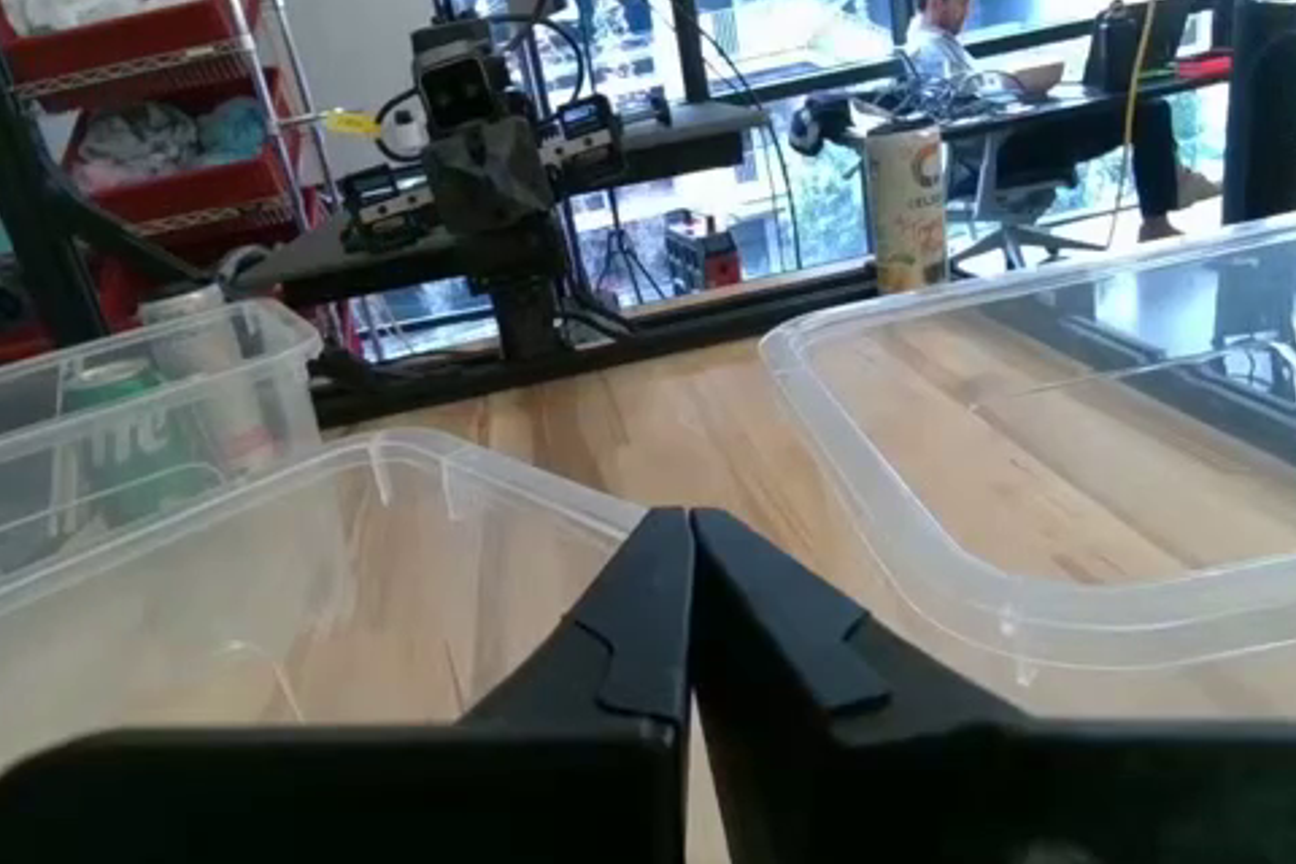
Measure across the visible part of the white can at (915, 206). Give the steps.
Actual size: about 5.5 cm
Edges: (871, 211), (944, 204)
Size in pixels = sqrt((944 - 871)^2 + (211 - 204)^2) = 73 px
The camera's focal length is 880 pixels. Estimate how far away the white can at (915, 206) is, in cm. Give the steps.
Depth = focal length * actual size / size in pixels = 880 * 5.5 / 73 = 66.3 cm
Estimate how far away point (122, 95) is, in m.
2.267
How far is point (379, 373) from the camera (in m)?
0.809
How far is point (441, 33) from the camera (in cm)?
62.0
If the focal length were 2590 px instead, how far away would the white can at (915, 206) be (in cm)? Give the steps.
Depth = focal length * actual size / size in pixels = 2590 * 5.5 / 73 = 195.1 cm
